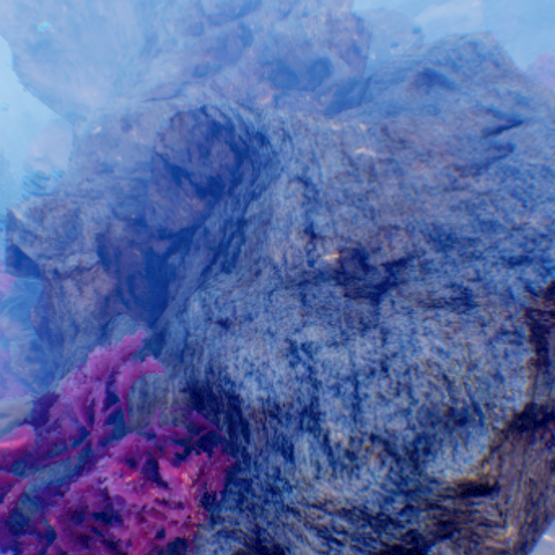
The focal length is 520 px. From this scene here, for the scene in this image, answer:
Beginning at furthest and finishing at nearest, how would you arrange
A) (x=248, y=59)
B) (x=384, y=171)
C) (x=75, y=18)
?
(x=75, y=18) → (x=248, y=59) → (x=384, y=171)

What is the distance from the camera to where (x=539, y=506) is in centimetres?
359

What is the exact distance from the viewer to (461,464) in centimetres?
310

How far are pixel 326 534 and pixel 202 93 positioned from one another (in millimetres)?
9493

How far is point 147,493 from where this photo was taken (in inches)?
143

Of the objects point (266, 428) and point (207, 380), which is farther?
point (207, 380)

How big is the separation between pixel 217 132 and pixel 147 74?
6.01 metres

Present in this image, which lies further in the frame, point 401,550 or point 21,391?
point 21,391

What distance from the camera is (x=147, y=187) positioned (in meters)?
8.01

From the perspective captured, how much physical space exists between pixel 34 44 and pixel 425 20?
55.8 feet

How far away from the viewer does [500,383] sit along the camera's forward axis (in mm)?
3449

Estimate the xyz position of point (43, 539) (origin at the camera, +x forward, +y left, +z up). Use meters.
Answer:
(4.02, 1.89, -2.12)

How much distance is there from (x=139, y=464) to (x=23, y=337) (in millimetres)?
7315

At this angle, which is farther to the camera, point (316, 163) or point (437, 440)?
point (316, 163)

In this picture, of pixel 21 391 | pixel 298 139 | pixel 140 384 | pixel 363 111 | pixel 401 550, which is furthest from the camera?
pixel 21 391

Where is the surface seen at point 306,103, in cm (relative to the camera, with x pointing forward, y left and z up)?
(1077, -58, 345)

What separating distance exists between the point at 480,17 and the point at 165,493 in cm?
2692

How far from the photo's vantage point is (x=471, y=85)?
7.30 metres

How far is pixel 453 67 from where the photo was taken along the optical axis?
7.73 metres

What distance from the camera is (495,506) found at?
10.6 ft

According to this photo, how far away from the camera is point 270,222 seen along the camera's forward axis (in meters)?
5.33

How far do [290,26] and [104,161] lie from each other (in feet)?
16.3

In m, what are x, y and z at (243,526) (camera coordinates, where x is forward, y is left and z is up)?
(3.74, 0.26, -1.86)
